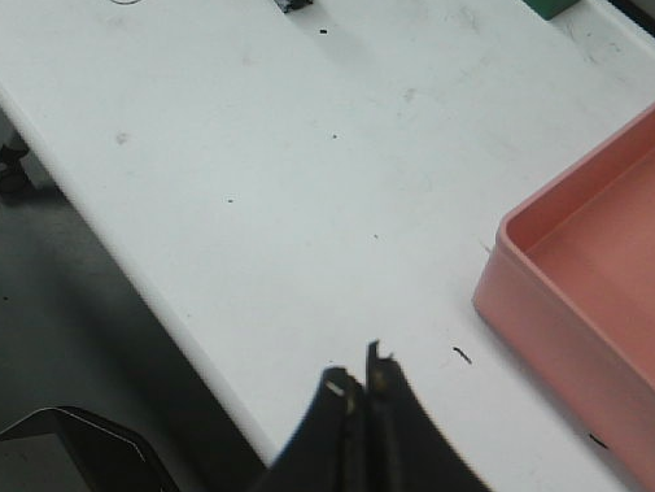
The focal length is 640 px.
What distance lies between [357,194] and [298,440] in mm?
384

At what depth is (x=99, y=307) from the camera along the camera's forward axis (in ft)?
3.813

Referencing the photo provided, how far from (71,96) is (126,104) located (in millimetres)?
39

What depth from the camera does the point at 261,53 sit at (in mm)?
518

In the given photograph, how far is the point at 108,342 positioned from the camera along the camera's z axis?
44.72 inches

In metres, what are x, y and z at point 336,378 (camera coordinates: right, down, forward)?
(0.002, 0.022, 0.105)

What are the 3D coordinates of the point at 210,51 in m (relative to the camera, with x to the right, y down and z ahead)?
(-0.093, -0.156, 0.515)

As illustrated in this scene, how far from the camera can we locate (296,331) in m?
0.415

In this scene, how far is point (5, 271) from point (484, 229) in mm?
999

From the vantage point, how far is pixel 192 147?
18.58 inches

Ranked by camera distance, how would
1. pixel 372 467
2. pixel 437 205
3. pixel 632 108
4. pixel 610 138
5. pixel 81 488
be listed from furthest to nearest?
pixel 81 488, pixel 632 108, pixel 437 205, pixel 610 138, pixel 372 467

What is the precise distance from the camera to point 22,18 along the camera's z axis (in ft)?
1.681

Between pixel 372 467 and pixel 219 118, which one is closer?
pixel 372 467

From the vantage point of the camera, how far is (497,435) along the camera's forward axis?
39.4 cm

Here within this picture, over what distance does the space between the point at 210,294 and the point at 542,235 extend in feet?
0.766

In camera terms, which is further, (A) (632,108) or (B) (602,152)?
(A) (632,108)

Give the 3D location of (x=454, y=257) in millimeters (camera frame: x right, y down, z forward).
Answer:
(90, 8, 448)

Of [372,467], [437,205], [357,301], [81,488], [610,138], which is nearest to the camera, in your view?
[372,467]

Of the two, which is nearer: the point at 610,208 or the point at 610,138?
the point at 610,138

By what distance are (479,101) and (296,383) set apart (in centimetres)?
27.2

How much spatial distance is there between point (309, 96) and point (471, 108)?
5.14 inches

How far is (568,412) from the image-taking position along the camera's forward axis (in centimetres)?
40.4

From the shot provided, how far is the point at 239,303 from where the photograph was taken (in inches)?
16.58
